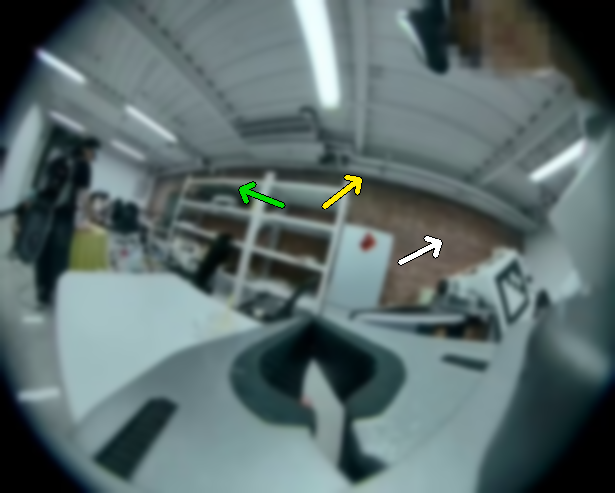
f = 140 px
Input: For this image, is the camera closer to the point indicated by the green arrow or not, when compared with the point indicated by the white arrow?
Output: No
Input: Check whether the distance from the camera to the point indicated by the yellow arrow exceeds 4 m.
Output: No
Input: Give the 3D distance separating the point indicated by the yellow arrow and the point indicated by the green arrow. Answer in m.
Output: 1.98
